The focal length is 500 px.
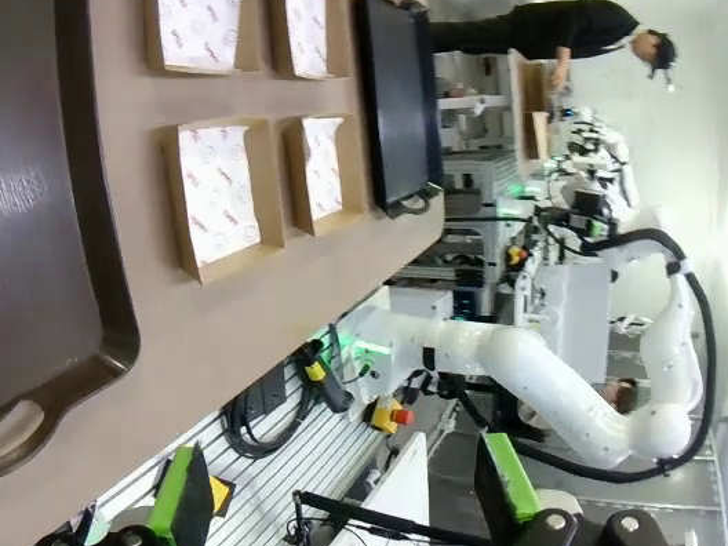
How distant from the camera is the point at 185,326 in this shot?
0.46 m

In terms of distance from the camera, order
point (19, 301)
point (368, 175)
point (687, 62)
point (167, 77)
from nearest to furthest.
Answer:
point (19, 301), point (167, 77), point (368, 175), point (687, 62)

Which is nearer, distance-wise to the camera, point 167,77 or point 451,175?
point 167,77

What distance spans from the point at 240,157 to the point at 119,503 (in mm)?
448

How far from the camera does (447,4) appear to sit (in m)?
3.64

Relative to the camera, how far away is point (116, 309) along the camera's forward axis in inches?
14.36

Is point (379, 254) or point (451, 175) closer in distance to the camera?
point (379, 254)

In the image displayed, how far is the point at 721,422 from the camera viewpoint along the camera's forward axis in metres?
3.70

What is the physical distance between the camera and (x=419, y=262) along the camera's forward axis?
2699mm

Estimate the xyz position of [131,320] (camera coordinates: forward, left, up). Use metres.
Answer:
(0.369, 0.185, -0.037)

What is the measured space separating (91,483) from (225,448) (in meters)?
0.38

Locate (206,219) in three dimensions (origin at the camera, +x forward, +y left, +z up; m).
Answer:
(0.473, 0.155, 0.053)

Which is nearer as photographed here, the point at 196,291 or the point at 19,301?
the point at 19,301

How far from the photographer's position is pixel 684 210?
13.440 feet

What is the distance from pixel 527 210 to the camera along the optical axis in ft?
8.79

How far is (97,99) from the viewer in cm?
35.0

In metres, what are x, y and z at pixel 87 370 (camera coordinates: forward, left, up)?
(0.348, 0.218, -0.075)

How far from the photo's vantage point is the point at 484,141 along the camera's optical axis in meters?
2.99

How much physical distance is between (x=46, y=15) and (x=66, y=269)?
19.9 cm

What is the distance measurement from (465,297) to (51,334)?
102.68 inches

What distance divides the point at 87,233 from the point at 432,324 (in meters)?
0.77

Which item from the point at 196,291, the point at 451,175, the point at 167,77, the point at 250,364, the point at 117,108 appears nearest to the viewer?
the point at 117,108

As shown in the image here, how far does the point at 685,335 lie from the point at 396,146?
644 millimetres
